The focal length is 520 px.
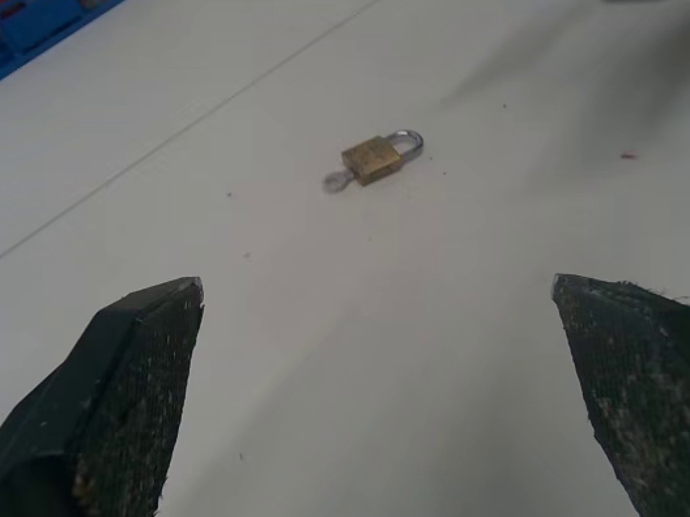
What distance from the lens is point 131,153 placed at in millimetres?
318

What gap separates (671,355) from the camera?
68mm

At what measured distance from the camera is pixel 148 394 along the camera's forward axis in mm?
74

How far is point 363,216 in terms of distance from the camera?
243mm

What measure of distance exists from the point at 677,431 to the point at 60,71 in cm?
51.7

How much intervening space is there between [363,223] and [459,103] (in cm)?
9.9

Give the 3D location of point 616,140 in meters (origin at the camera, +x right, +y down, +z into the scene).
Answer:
(0.130, -0.057, 0.244)

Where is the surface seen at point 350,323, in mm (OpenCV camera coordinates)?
(2, 26, 204)

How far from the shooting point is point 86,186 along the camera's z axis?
30.3cm

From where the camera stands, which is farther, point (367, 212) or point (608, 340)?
point (367, 212)

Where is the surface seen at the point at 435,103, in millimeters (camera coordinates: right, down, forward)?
(51, -87, 288)

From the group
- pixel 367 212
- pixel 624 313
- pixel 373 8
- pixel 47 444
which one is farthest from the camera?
pixel 373 8

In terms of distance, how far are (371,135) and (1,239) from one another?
21.8 cm

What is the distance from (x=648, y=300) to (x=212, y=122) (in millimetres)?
291

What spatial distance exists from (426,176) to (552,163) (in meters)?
0.059

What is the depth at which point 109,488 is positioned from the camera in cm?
6.2

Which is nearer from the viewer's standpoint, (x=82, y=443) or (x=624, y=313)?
(x=82, y=443)

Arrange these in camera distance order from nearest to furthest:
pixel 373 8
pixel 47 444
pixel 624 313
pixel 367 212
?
pixel 47 444
pixel 624 313
pixel 367 212
pixel 373 8

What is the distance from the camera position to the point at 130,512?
0.223 ft

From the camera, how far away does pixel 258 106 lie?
0.323 meters

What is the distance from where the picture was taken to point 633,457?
78 mm

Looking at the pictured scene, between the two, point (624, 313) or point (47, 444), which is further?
point (624, 313)

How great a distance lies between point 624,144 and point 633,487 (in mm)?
205
